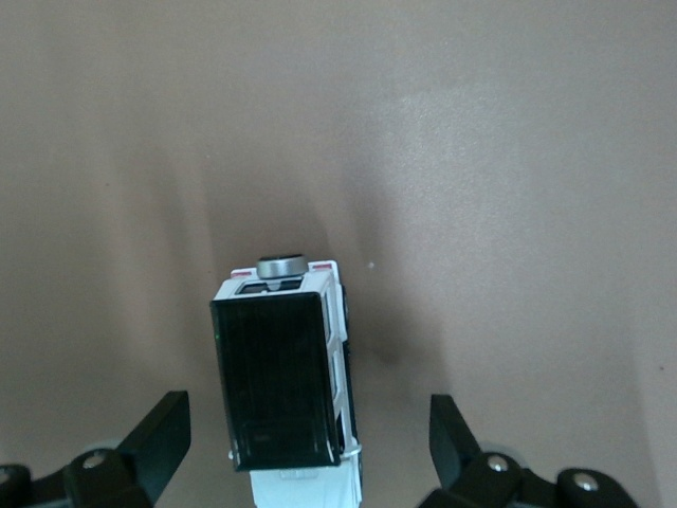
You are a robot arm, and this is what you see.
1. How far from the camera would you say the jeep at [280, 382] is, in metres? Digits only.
0.146
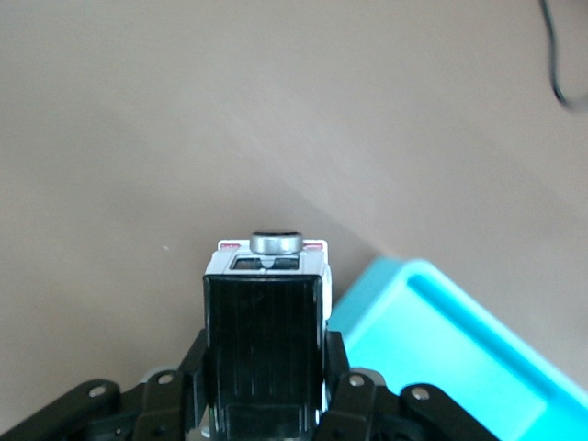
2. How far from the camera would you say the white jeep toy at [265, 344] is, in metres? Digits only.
0.132
